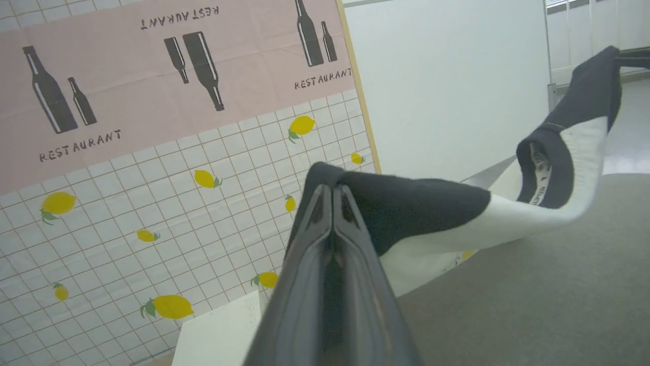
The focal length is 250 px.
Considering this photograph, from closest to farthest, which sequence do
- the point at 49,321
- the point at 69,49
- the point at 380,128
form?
the point at 69,49 < the point at 49,321 < the point at 380,128

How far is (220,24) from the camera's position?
1.910ft

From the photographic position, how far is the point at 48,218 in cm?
53.8

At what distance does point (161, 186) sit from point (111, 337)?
439mm

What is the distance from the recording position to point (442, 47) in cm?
98.7

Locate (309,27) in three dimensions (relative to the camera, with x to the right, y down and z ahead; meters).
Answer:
(-0.034, -0.386, 0.650)

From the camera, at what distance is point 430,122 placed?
1.03 m

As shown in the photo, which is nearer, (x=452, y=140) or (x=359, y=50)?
(x=359, y=50)

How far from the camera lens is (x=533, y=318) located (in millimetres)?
220

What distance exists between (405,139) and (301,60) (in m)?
0.54

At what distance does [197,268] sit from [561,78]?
11.824 ft

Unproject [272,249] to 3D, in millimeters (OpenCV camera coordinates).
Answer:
(-144, 218, 728)

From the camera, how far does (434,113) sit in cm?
102.6

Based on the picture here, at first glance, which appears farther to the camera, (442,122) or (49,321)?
(442,122)

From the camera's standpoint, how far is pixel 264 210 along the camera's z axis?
698mm

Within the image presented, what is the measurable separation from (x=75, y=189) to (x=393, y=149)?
960 millimetres

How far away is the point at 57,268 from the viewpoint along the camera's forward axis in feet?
1.84

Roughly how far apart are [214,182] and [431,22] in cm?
98.1

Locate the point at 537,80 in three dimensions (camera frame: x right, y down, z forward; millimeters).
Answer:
(1077, -472, 1205)

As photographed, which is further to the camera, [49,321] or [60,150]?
[49,321]

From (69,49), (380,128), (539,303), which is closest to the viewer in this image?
(539,303)

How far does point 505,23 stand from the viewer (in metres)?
1.08

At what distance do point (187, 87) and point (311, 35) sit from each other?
33.9cm
